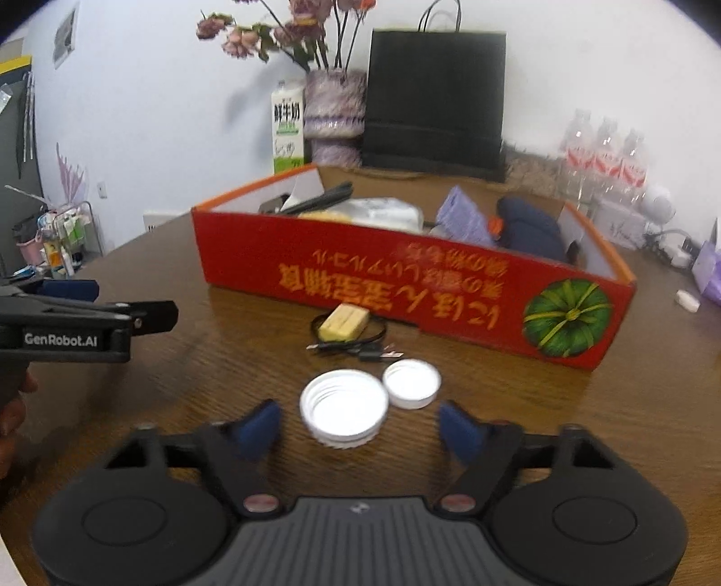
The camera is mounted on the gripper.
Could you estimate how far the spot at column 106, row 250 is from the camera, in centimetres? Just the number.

137.5

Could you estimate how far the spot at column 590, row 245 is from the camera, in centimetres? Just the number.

23.3

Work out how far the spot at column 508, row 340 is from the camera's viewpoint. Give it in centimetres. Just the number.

20.4

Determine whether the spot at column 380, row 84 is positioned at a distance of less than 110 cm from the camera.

yes

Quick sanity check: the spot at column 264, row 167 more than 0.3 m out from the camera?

yes

